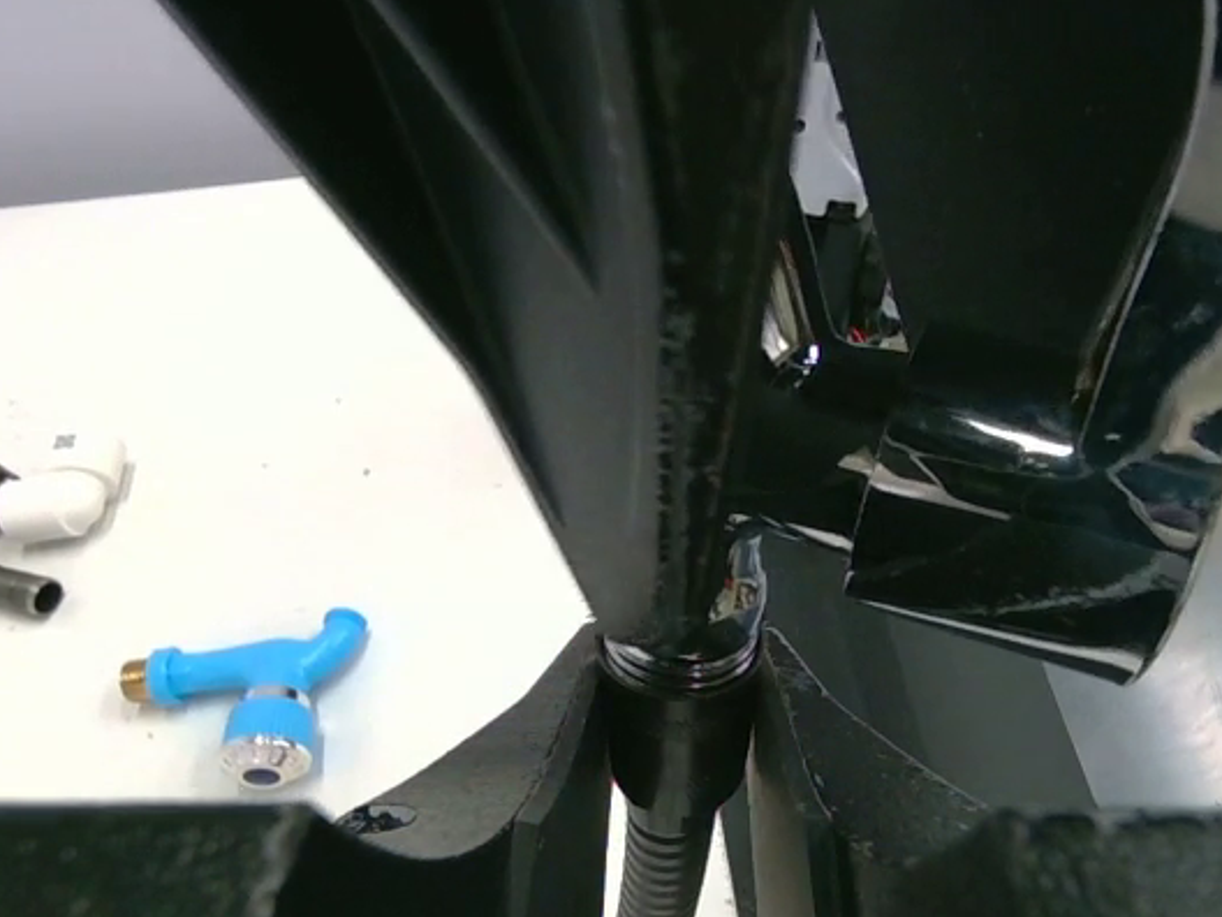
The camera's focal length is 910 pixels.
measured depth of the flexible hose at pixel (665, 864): 12.9 centimetres
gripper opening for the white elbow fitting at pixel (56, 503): 3.7 centimetres
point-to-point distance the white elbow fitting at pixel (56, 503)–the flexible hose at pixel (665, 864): 46.9 centimetres
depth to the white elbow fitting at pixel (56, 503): 46.2 centimetres
